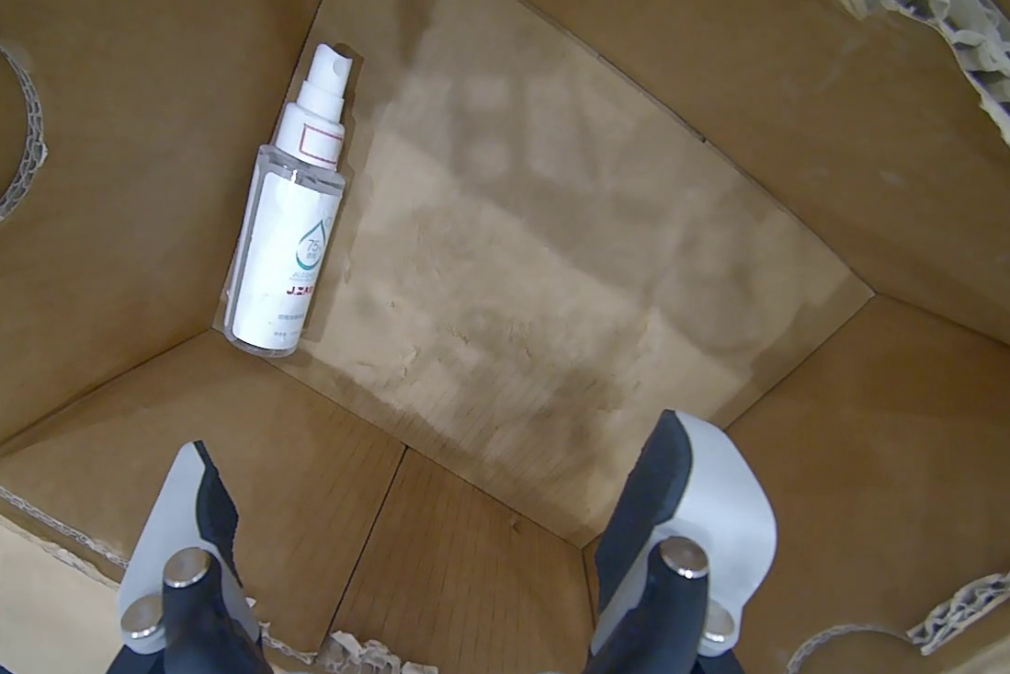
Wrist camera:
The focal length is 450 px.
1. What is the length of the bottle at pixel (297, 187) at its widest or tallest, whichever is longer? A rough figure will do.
approximately 15 centimetres
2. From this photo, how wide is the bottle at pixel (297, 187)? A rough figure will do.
approximately 4 centimetres
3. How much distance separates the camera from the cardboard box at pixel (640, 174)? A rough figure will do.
approximately 20 centimetres
